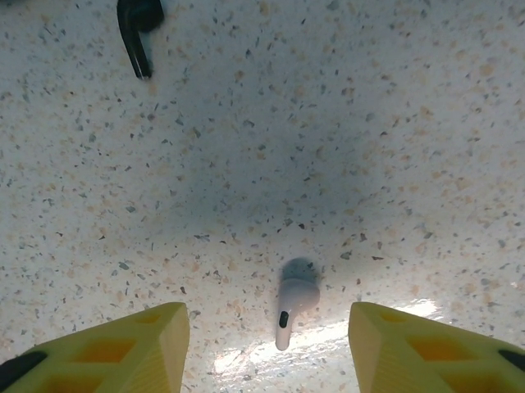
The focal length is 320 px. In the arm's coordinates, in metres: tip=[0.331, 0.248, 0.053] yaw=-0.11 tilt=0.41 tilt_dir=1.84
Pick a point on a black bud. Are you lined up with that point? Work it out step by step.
Black bud: pixel (138, 29)
Where the gripper would land: (282, 277)
Gap right in the image: about -0.054 m
Gap up in the image: about 0.099 m
Image right, in the arm's axes = (cos(yaw), sin(yaw)) = (cos(-0.11), sin(-0.11)) = (0.994, -0.110)
Image up, in the arm's axes = (-sin(yaw), cos(yaw)) = (0.110, 0.994)
Move = gap right * image right + gap up * image up = -0.054 * (0.994, -0.110) + 0.099 * (0.110, 0.994) = (-0.043, 0.104) m
Goal = tip + move = (0.331, 0.248) + (-0.043, 0.104) = (0.288, 0.352) m
Distance to move = sqrt((-0.043)^2 + 0.104^2) = 0.113 m
Lined up (within 0.02 m)? 0.113 >= 0.02, so no
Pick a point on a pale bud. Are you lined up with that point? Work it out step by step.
Pale bud: pixel (293, 304)
Where the gripper would land: (282, 277)
Gap right in the image: about 0.004 m
Gap up in the image: about -0.010 m
Image right, in the arm's axes = (cos(yaw), sin(yaw)) = (cos(-0.11), sin(-0.11)) = (0.994, -0.110)
Image up, in the arm's axes = (-sin(yaw), cos(yaw)) = (0.110, 0.994)
Move = gap right * image right + gap up * image up = 0.004 * (0.994, -0.110) + (-0.010) * (0.110, 0.994) = (0.003, -0.010) m
Goal = tip + move = (0.331, 0.248) + (0.003, -0.010) = (0.334, 0.238) m
Distance to move = sqrt(0.003^2 + (-0.010)^2) = 0.010 m
Lined up (within 0.02 m)? 0.010 < 0.02, so yes
